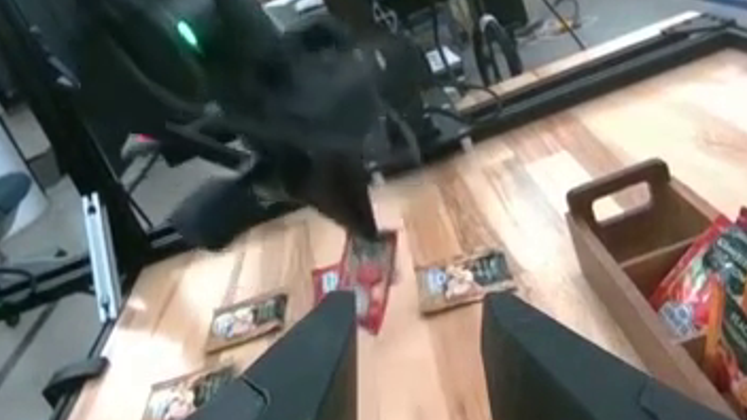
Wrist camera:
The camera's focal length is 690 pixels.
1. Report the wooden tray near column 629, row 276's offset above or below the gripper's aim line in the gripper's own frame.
Down 13.0 cm.
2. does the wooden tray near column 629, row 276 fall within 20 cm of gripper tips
No.
